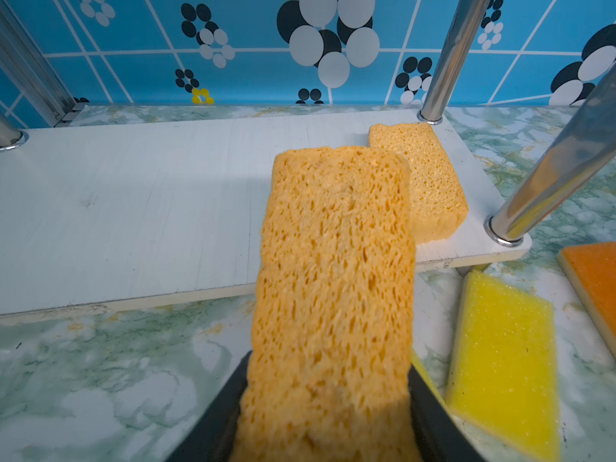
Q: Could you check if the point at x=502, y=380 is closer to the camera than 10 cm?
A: no
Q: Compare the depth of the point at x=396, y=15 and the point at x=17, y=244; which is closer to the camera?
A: the point at x=17, y=244
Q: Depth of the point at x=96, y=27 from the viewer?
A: 39.1 cm
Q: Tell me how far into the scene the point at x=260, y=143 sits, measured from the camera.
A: 27.8 cm
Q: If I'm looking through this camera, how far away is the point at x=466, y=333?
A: 21.2 cm
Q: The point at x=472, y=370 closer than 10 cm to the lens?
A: no
